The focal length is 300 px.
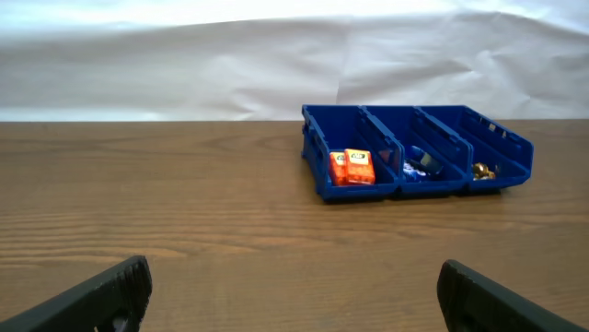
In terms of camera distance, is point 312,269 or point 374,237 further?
point 374,237

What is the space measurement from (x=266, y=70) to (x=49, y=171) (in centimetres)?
38.0

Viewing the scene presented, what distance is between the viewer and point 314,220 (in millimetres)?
369

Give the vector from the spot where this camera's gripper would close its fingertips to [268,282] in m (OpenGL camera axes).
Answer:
(-0.019, -0.076, -0.192)

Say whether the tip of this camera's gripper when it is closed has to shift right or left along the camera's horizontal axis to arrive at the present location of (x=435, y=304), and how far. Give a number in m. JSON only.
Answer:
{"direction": "right", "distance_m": 0.138}

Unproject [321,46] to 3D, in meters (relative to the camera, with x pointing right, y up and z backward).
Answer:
(0.062, 0.220, -0.546)

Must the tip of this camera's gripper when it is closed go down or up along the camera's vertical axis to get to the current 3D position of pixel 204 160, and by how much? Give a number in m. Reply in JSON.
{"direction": "up", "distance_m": 0.047}

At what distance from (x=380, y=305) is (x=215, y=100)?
0.459 metres

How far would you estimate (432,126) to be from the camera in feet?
1.494

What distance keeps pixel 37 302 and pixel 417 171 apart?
1.521ft

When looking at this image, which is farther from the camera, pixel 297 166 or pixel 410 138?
pixel 410 138

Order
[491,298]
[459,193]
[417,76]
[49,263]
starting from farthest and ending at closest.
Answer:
[417,76] → [459,193] → [49,263] → [491,298]

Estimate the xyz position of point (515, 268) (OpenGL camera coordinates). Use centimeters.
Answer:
(24.6, -11.0, -31.9)

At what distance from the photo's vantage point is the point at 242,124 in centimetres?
59.5

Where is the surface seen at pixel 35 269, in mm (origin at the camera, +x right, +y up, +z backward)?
(-244, -99, -285)

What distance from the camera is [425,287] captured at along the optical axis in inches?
11.59

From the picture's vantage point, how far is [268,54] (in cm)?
54.4

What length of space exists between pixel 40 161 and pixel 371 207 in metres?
0.488

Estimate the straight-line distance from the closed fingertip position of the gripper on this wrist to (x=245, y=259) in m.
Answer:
0.228

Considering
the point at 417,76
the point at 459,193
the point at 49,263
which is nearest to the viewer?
the point at 49,263

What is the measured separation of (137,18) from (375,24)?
0.410 meters

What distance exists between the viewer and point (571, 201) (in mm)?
432

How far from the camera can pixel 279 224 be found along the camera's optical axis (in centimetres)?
35.9

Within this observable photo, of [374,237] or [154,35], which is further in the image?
[154,35]

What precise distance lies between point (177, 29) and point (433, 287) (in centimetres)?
52.9

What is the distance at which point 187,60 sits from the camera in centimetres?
53.4

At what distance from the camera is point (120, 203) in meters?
0.375
